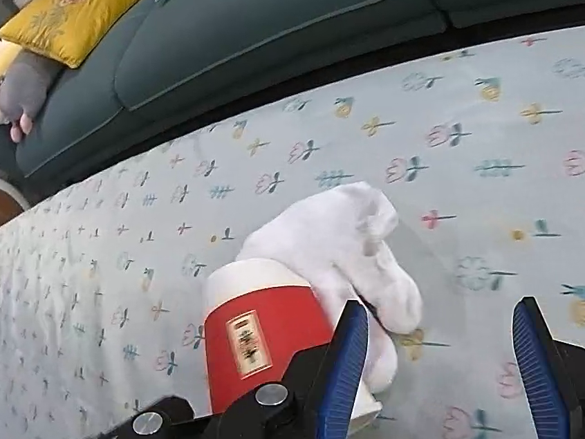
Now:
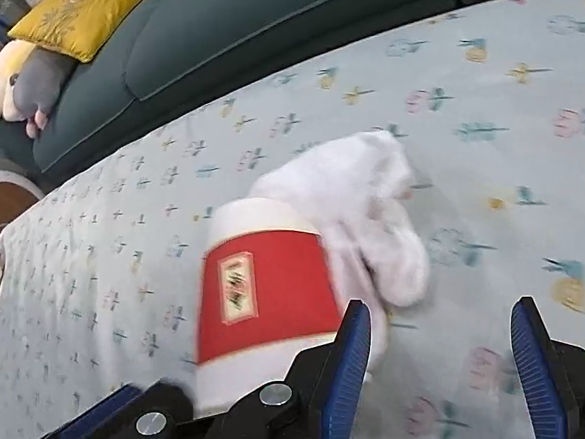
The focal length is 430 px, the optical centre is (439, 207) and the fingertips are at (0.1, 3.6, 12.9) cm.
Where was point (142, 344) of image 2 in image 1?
[158, 362]
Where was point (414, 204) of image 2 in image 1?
[440, 233]
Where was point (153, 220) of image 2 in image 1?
[164, 237]
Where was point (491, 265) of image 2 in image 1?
[514, 290]
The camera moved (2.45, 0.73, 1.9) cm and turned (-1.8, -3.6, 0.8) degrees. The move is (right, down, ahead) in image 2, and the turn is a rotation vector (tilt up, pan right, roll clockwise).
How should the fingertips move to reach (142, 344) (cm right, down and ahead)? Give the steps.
In image 1: (158, 362)
Lens distortion: too large to triangulate
Estimated depth ≈ 21.8 cm
Right of the camera ≈ -19.1 cm
Down from the camera ≈ 8.8 cm
From the fingertips = (right, down, depth) - fingertips = (-19.1, 8.8, 21.8) - (0.1, 3.6, 12.9) = (-19.2, 5.2, 8.9) cm
If I closed now, would that point be between the fingertips? no
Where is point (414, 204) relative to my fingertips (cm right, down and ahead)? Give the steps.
In image 1: (440, 233)
Lens distortion: small
Corrected for the turn = (440, 233) rotated by (1.8, 3.6, -0.8) degrees = (467, 219)
Disparity in x = 467 - 414 = 53 px
Pixels from centre = 467 - 439 = 28 px
Depth = (focal length × move right - pixels from centre × move ahead) / disparity = (430 × 2.45 - 28 × 1.9) / 53 = (1053.5 - 53.2) / 53 = 1000.3 / 53 = 18.9 cm
Right of the camera = (x - centre x) × depth / focal length = (414 - 439) × 18.9 / 430 = -1.1 cm
Down from the camera = (y - centre y) × depth / focal length = (204 - 207) × 18.9 / 430 = -0.1 cm
From the fingertips = (right, down, depth) - fingertips = (-1.1, -0.1, 18.9) - (0.1, 3.6, 12.9) = (-1.2, -3.7, 6.0) cm
If I closed now, would that point be between the fingertips? no
